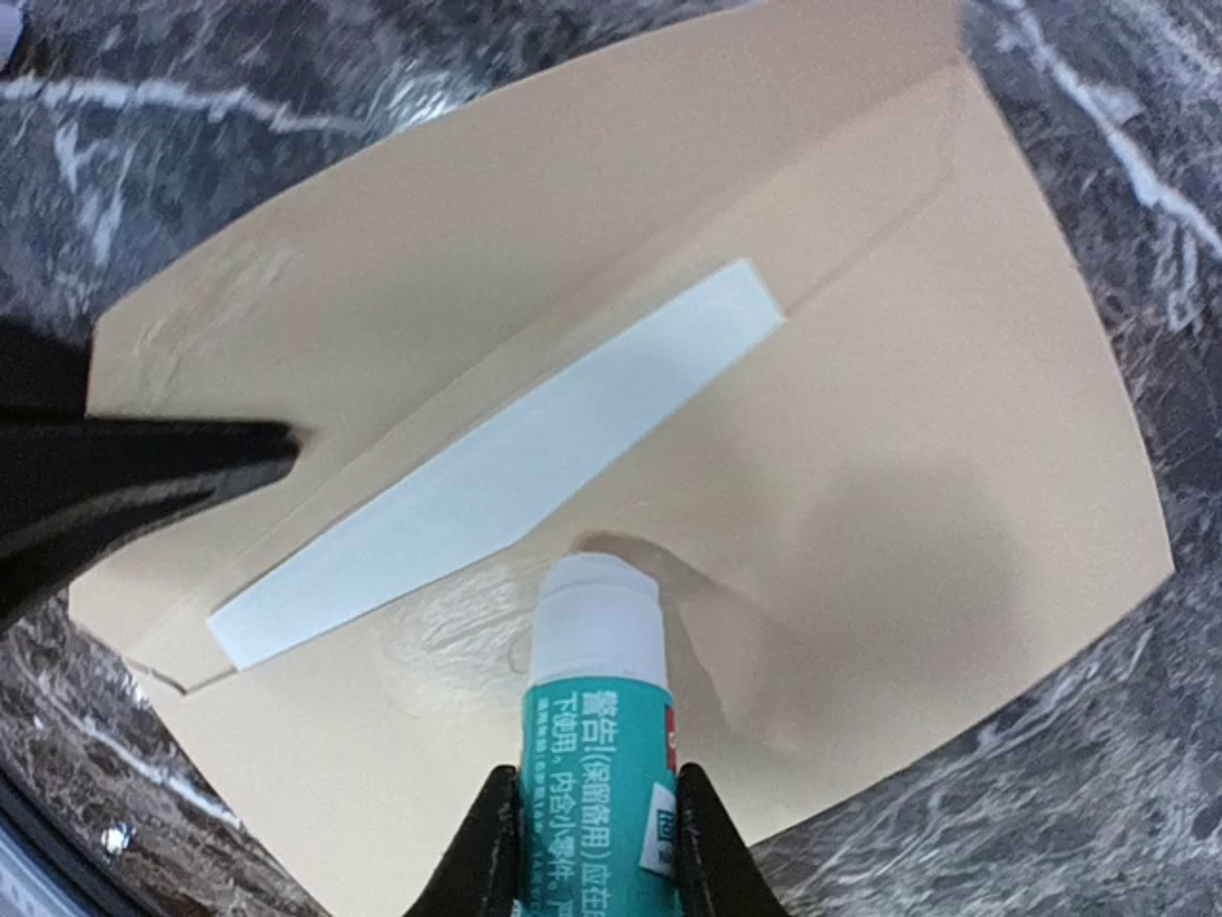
From the camera's view, does putting your hand on the left side of the envelope located at (898, 514) and pushing move the envelope located at (898, 514) toward the narrow white strip located at (510, 472)?
A) no
B) yes
Answer: A
Would the envelope located at (898, 514) appear on the left or right if this photo were shown unmirrored?
A) right
B) left
Answer: A
A gripper starting at the camera moves straight at a fixed speed. Which of the teal-labelled glue stick located at (600, 830) or the narrow white strip located at (510, 472) takes less time to reach?
A) the narrow white strip
B) the teal-labelled glue stick
Answer: B
Comparing closeness to the camera, which of these claims is a mistake: the teal-labelled glue stick located at (600, 830) is nearer or the narrow white strip located at (510, 472) is nearer?
A) the teal-labelled glue stick is nearer
B) the narrow white strip is nearer
Answer: B
